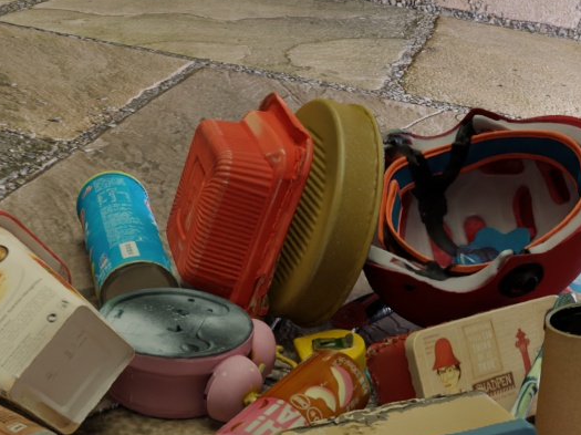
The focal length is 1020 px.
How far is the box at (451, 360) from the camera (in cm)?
77.3
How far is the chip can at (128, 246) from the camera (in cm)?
91.4
